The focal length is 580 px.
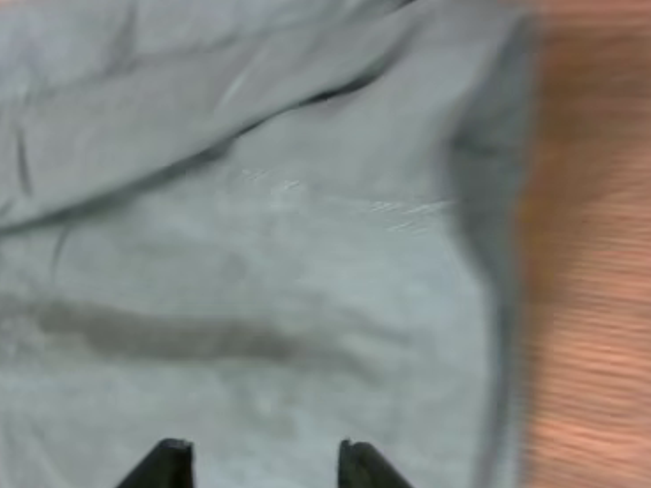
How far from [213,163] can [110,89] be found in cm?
5.5

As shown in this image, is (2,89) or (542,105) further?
(2,89)

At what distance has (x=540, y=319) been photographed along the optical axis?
0.185 meters

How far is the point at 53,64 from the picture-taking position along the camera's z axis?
0.797ft

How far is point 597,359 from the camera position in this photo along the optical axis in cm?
18.1

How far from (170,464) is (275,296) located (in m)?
0.135

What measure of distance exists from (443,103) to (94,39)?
150 mm

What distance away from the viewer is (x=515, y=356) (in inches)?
7.42

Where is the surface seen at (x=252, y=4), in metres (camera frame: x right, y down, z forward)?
(-0.027, -0.087, 0.207)

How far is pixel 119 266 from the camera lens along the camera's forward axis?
0.238 m

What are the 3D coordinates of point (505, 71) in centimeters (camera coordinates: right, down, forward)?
(5.2, -5.0, 17.4)

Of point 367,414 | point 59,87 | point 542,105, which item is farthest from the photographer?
point 59,87

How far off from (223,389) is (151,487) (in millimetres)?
156

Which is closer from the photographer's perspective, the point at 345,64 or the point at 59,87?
the point at 345,64

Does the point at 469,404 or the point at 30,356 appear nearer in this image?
the point at 469,404

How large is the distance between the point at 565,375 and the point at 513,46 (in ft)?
0.329

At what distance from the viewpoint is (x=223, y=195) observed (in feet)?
0.704

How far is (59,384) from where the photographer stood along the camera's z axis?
0.248m

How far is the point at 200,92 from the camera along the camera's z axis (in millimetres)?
208

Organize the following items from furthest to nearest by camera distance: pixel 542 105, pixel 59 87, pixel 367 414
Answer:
pixel 59 87 → pixel 367 414 → pixel 542 105

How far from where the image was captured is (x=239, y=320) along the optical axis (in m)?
0.220

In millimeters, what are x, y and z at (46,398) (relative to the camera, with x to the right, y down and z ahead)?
(-129, 72, 252)

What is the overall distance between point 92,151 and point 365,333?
0.130 m
